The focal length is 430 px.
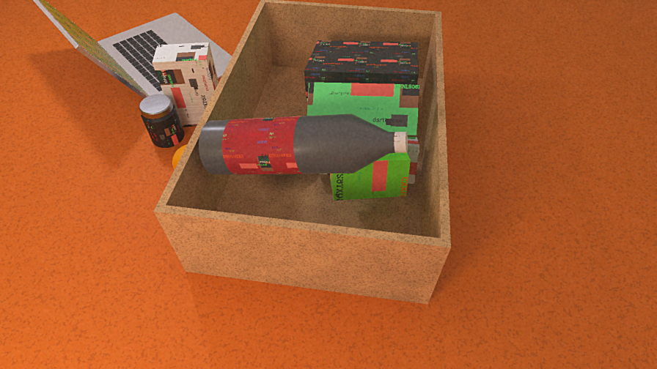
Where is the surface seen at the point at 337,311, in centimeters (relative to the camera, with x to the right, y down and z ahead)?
(1.4, 19.9, 67.1)

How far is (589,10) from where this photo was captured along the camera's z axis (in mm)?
1262

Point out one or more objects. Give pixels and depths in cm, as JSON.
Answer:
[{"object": "jar", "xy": [161, 121], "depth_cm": 84.3}, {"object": "box", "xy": [186, 77], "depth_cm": 84.8}, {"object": "bottle", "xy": [295, 145], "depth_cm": 61.3}]

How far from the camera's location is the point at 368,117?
71.7cm

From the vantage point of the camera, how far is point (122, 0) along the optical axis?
4.302 ft

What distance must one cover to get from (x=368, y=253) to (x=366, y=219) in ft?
0.64

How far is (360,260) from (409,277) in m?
0.08

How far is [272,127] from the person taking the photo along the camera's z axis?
2.071 ft

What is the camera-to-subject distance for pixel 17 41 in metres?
1.17

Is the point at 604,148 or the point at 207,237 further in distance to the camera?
the point at 604,148

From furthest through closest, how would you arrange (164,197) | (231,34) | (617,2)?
1. (617,2)
2. (231,34)
3. (164,197)

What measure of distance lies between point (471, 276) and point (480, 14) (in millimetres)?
871

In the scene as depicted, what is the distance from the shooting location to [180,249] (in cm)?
65.8

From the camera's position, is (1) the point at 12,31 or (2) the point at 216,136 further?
(1) the point at 12,31

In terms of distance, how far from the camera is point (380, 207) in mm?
797

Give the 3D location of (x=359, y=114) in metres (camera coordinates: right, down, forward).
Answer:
(0.052, -0.118, 0.720)

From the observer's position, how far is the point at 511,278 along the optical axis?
2.317ft

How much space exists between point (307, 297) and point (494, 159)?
18.95 inches
